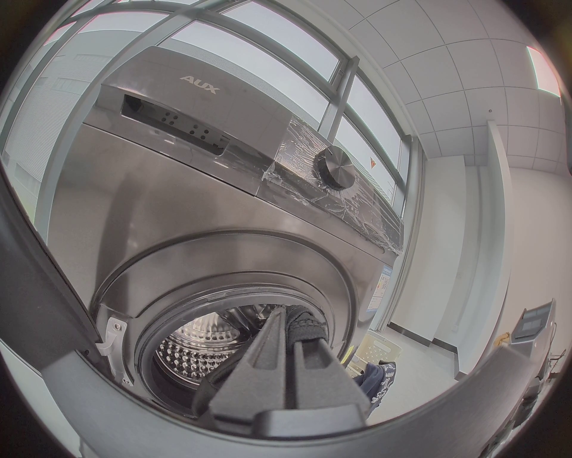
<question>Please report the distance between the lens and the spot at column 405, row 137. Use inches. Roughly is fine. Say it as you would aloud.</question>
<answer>seventy-three inches</answer>
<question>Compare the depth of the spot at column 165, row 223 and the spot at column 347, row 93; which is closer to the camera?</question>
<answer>the spot at column 165, row 223</answer>
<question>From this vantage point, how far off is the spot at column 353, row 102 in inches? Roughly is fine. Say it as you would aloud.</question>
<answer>forty-nine inches</answer>
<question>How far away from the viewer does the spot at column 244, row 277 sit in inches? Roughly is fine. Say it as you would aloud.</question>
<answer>seven inches</answer>
